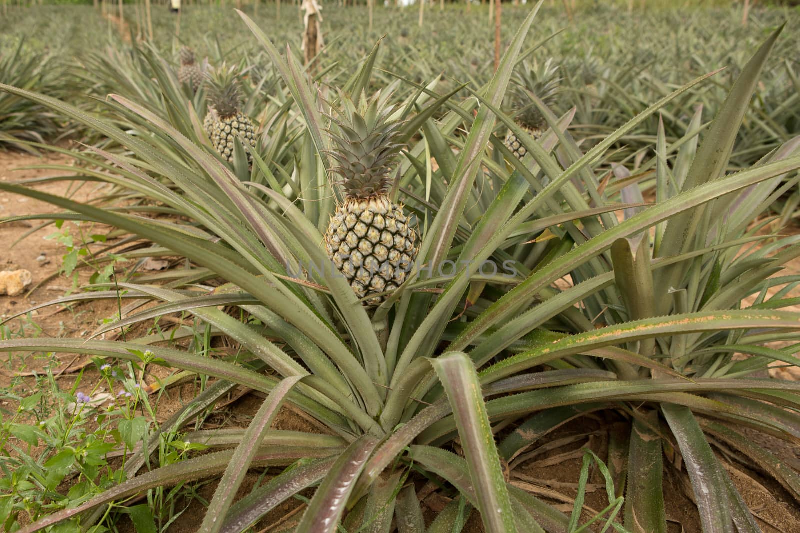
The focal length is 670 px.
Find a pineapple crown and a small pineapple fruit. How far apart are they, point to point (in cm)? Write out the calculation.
Pineapple crown: at (365, 145), depth ≈ 82.4 cm
Small pineapple fruit: at (368, 202), depth ≈ 84.5 cm
Difference across the image ≈ 6.9 cm
Depth difference = 84.5 - 82.4 = 2.1 cm
Total distance = √(difference across the image² + depth difference²) = √(6.9² + 2.1²) = 7.2 cm
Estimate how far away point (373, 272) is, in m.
0.865
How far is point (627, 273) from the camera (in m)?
0.860
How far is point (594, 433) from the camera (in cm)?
98.9
